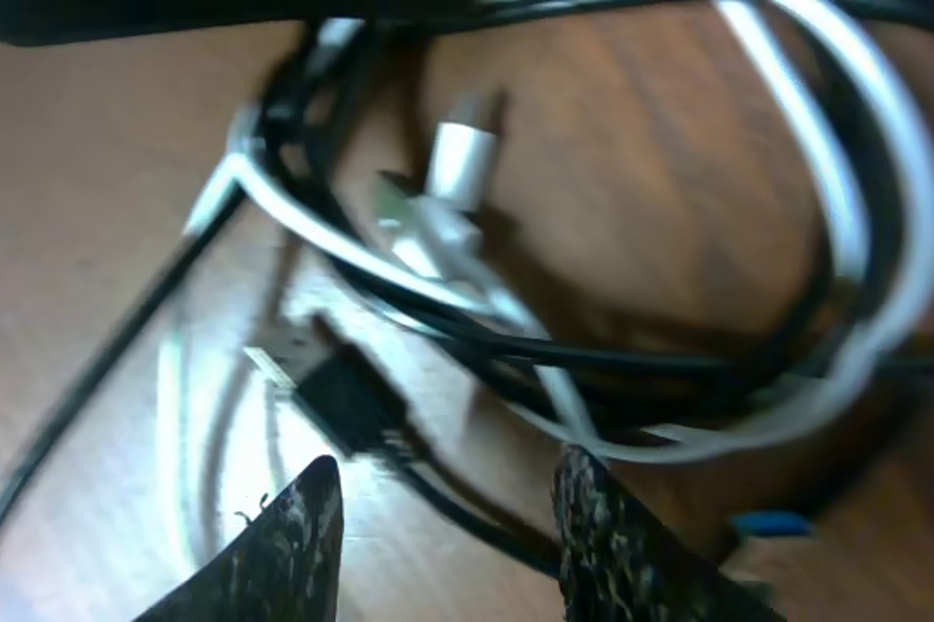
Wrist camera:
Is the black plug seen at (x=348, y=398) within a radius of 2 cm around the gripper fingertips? No
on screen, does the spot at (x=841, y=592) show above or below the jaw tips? Below
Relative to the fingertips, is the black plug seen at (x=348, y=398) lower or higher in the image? Higher
